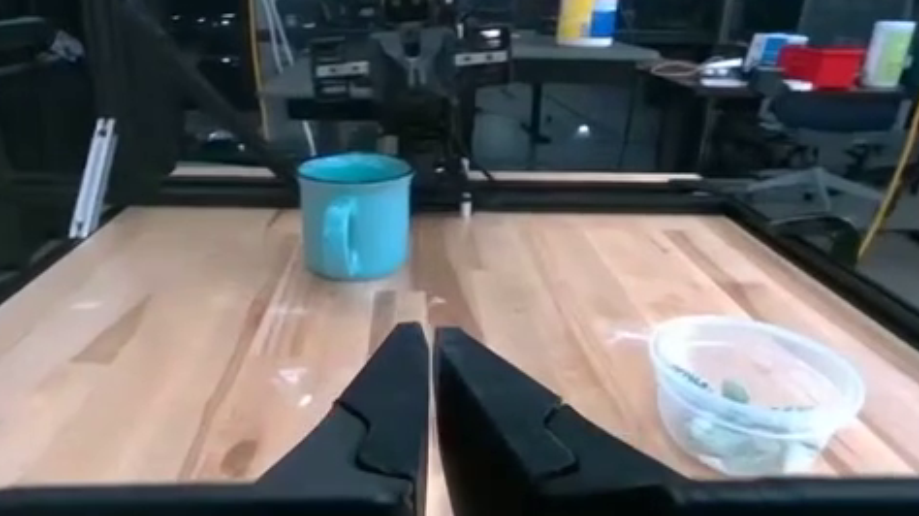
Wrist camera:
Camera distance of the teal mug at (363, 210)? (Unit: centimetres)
53.7 cm
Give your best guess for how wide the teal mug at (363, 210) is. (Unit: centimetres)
9.4 cm
